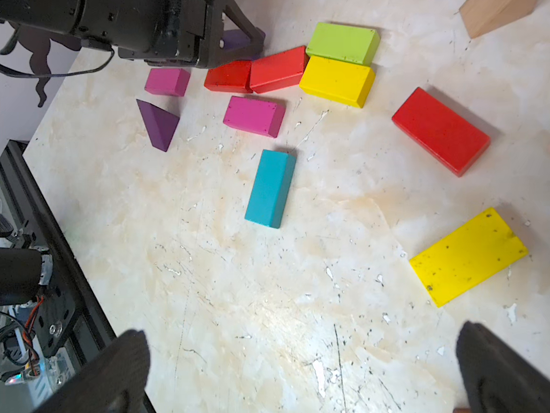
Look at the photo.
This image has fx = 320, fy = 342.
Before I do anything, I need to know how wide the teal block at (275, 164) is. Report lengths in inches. I'd say 1.2 inches.
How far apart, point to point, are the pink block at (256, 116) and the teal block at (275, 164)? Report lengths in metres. Just about 0.053 metres.
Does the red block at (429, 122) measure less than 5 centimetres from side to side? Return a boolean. True
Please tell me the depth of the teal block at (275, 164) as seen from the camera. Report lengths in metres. Roughly 0.284 metres.
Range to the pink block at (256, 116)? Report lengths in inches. Looks like 12.1 inches.
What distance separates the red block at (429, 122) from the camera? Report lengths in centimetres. Approximately 23.1 centimetres.
